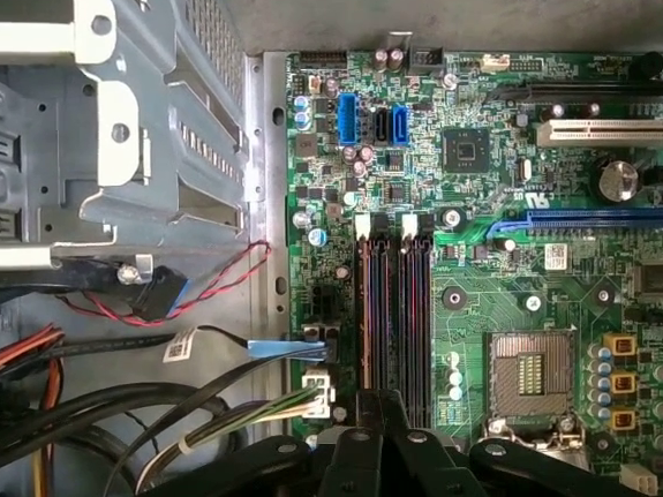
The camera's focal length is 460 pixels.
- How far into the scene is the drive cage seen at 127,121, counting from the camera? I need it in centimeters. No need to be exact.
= 8
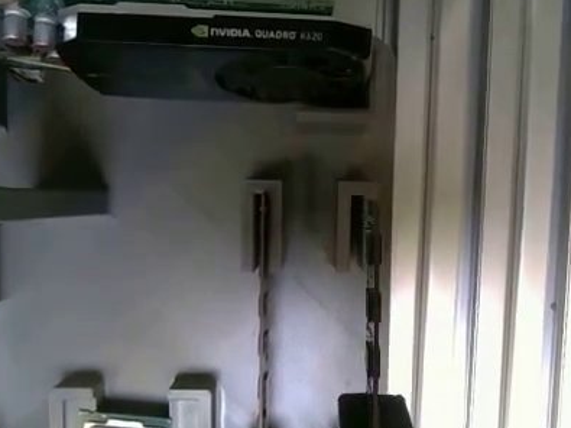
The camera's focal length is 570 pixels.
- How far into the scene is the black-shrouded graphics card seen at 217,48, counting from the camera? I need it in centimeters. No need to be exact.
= 16
